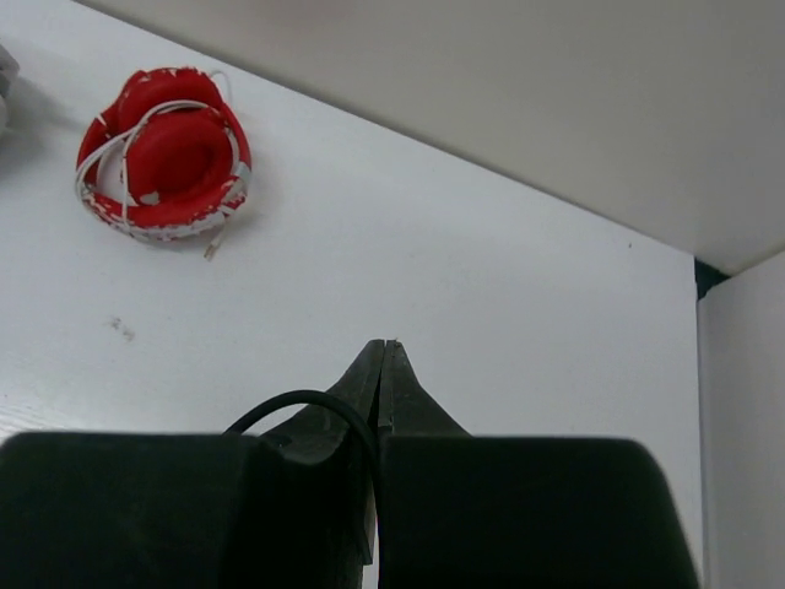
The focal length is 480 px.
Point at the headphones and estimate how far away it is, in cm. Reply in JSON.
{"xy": [187, 152], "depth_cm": 39.5}
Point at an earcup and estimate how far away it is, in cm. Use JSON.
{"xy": [149, 88], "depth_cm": 39.5}
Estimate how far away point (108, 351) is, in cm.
37.7
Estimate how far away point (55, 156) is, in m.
0.429
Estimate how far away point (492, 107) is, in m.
0.486
